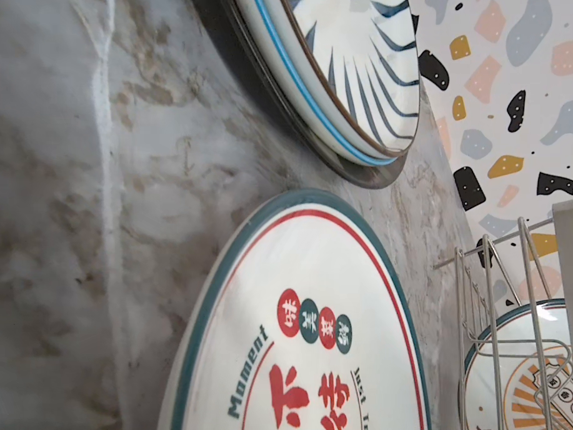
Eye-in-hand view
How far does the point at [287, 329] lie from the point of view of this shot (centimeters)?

16.8 cm.

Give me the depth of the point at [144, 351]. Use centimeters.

13.0 cm.

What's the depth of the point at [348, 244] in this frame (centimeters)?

20.3 cm.

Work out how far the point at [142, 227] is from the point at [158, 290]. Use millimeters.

21 mm.

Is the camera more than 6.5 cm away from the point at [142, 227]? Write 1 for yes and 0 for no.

1

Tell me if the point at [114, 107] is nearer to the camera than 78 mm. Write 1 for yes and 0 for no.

0

